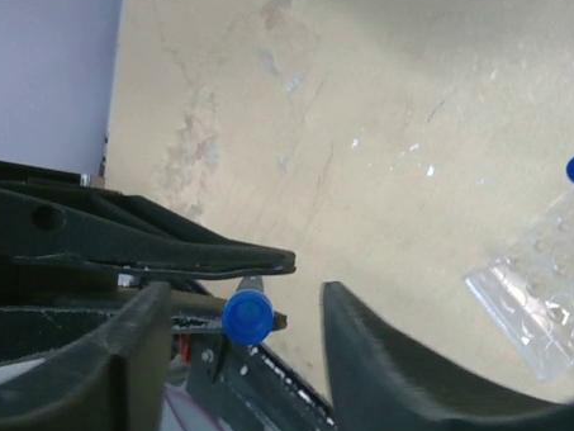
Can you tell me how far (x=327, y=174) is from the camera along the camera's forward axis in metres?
0.470

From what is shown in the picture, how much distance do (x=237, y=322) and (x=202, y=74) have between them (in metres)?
0.477

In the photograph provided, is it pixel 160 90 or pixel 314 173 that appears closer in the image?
pixel 314 173

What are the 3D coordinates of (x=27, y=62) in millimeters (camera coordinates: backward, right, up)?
(-700, -339, 199)

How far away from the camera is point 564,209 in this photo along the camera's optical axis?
1.103 ft

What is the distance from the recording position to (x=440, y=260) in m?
0.400

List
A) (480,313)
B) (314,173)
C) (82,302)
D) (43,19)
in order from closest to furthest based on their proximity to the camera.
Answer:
(82,302), (480,313), (314,173), (43,19)

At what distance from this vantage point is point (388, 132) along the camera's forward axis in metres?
0.422

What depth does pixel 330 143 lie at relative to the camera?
0.463 meters

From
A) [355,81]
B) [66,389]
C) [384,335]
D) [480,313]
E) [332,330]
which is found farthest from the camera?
[355,81]

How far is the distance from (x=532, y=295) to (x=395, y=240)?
10.6cm

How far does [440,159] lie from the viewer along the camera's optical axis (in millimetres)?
392

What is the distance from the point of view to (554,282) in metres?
0.345

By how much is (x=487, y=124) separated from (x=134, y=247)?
10.70 inches

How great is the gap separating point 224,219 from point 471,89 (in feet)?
0.961

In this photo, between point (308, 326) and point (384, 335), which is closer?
point (384, 335)

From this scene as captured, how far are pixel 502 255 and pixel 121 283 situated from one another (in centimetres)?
26.5

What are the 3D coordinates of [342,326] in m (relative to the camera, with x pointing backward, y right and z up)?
(-0.114, 0.011, -0.023)

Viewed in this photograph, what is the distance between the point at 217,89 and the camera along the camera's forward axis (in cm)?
56.5

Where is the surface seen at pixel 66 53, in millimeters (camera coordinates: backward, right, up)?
(-727, -297, 217)

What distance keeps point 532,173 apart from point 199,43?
0.369 meters

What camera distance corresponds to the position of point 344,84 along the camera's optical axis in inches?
17.58

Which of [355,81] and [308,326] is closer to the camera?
[355,81]
